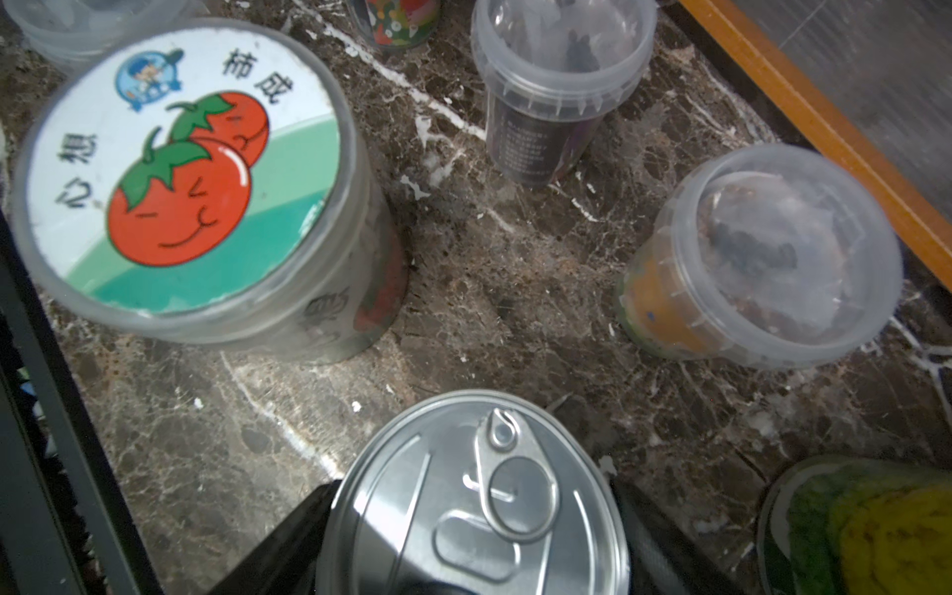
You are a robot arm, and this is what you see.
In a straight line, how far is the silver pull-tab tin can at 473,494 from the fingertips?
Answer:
2.1cm from the fingertips.
